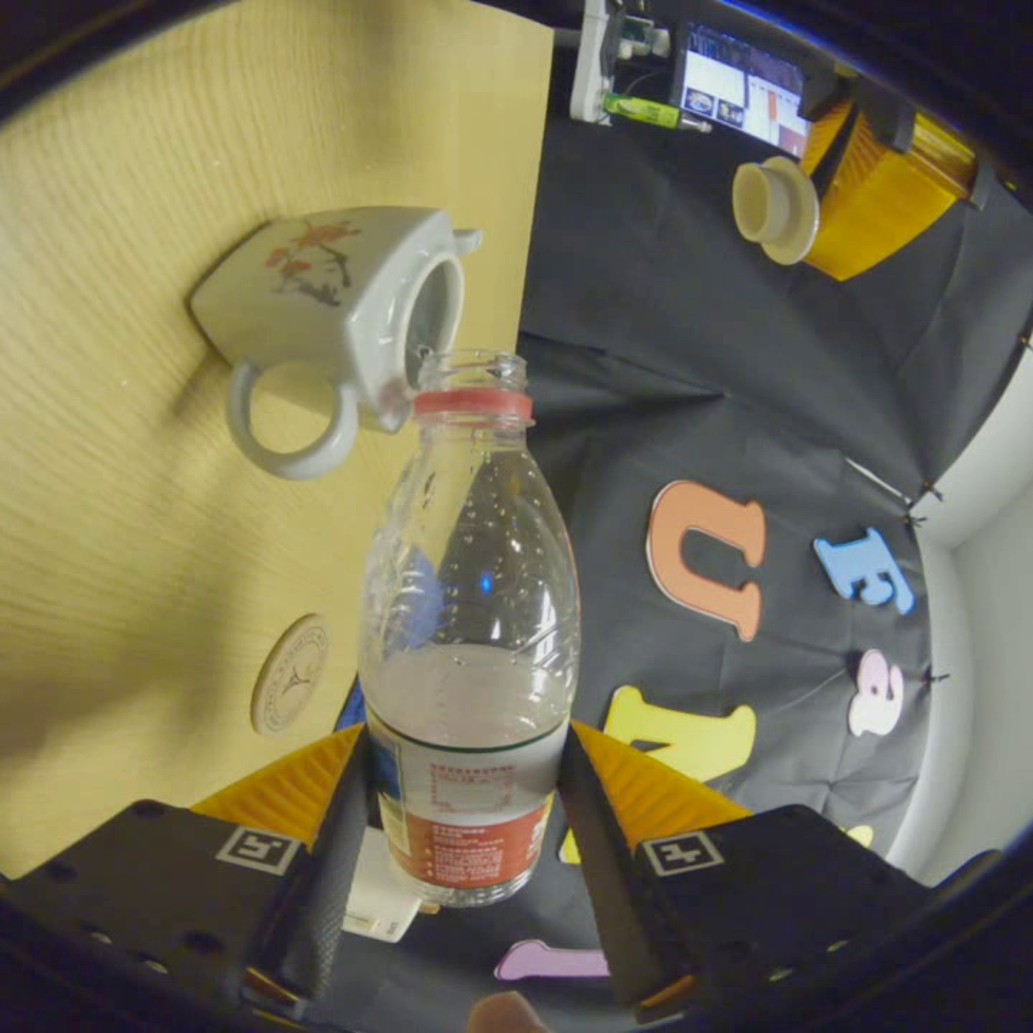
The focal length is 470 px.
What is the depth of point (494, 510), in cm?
10.7
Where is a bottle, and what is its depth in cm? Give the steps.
Position in the image: (467, 643)
Endpoints: (360, 628), (578, 628)
Size in pixels = 578 − 360 = 218 px
True size ≈ 5.3 cm
Depth = focal length × true size / size in pixels = 470 × 5.3 / 218 = 11.4 cm
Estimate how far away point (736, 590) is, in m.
0.74
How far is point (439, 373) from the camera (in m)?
0.11
